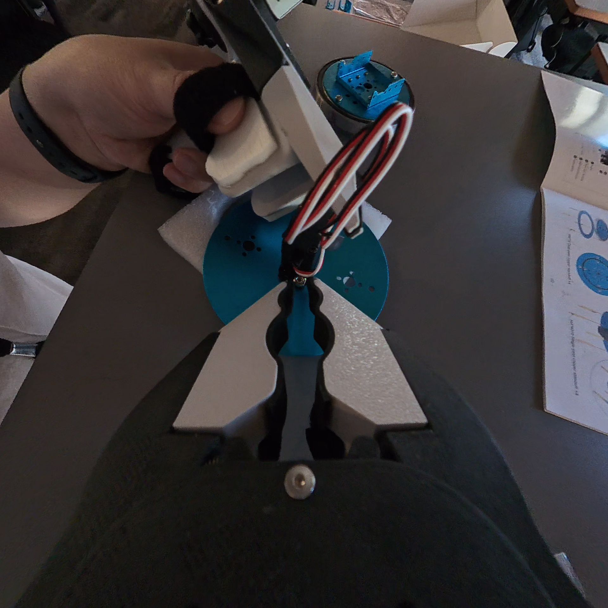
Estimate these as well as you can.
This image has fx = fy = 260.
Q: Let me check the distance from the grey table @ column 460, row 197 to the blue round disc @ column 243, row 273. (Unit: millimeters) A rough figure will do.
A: ~203 mm.
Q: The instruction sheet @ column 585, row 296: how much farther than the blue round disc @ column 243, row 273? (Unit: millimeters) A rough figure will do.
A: ~44 mm.
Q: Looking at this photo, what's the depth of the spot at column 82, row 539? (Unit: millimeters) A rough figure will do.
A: ~46 mm.
